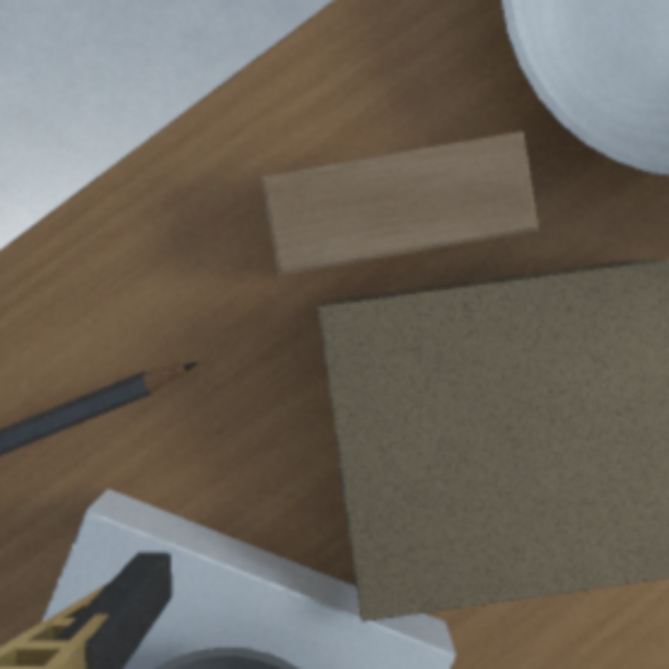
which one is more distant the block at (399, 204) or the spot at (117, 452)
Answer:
The spot at (117, 452).
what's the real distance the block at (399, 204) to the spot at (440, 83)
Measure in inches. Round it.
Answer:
~2 inches.
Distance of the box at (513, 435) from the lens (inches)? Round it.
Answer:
~9 inches.
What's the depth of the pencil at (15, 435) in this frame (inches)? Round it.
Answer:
~10 inches.
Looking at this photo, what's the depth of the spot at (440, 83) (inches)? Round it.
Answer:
~10 inches.
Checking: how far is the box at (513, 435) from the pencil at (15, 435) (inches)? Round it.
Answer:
~7 inches.
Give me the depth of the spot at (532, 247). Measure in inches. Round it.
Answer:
~10 inches.
